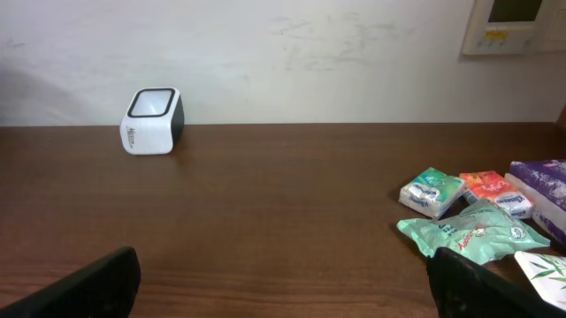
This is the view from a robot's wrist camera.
Compared with the jaws, is the thin green plastic packet on the left or the right?
Right for the thin green plastic packet.
Let me know the depth of the thin green plastic packet. No need to be exact.
About 11 in.
